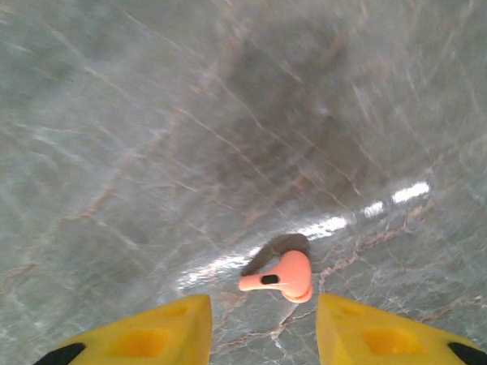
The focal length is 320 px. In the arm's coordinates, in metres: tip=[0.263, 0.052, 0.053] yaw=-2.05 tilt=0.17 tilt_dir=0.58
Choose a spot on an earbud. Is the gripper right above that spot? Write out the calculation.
Earbud: pixel (290, 276)
Spot straight below the gripper: (277, 242)
Error right in the image ≈ 0.006 m
Error up in the image ≈ -0.008 m
Image right, in the arm's axes = (cos(yaw), sin(yaw)) = (cos(-2.05), sin(-2.05)) = (-0.461, -0.887)
Image up, in the arm's axes = (-sin(yaw), cos(yaw)) = (0.887, -0.461)
Move = error right × image right + error up × image up = 0.006 × (-0.461, -0.887) + (-0.008) × (0.887, -0.461) = (-0.010, -0.002) m
New position = tip + move = (0.263, 0.052) + (-0.010, -0.002) = (0.253, 0.050) m
Length of the move = √((-0.010)² + (-0.002)²) = 0.010 m
Lined up (within 0.02 m)? 0.010 < 0.02, so yes
